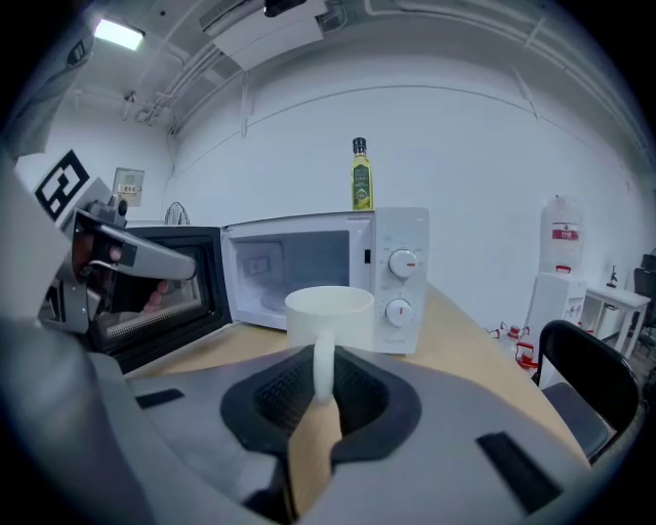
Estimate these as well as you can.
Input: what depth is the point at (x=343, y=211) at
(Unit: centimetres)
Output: The point at (x=343, y=211) sits about 24.7 centimetres away.
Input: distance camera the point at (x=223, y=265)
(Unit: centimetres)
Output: About 32.5 centimetres.
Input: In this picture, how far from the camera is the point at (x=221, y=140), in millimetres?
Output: Looks like 1162 millimetres.
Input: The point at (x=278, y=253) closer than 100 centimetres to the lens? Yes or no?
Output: Yes.
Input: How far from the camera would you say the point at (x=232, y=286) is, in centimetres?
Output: Somewhere near 33.8 centimetres.
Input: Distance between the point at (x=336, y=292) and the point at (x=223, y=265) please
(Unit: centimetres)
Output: Roughly 30.6 centimetres.
